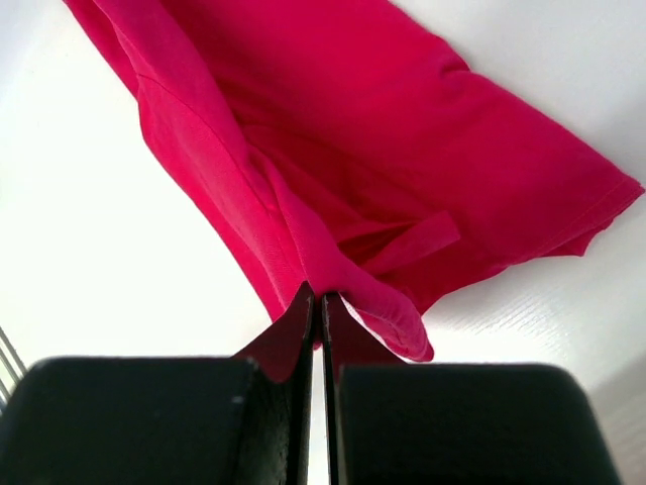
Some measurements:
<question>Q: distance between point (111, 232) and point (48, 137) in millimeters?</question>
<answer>~123 millimeters</answer>
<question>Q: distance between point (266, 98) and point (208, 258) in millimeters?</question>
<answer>~137 millimeters</answer>
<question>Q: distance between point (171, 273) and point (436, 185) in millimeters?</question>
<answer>~236 millimeters</answer>
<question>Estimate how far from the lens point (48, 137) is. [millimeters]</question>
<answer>~392 millimeters</answer>
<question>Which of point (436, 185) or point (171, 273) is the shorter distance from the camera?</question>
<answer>point (436, 185)</answer>
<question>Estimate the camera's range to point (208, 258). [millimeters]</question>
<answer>~330 millimeters</answer>
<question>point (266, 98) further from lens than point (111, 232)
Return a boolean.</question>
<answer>false</answer>
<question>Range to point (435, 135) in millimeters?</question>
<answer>~250 millimeters</answer>
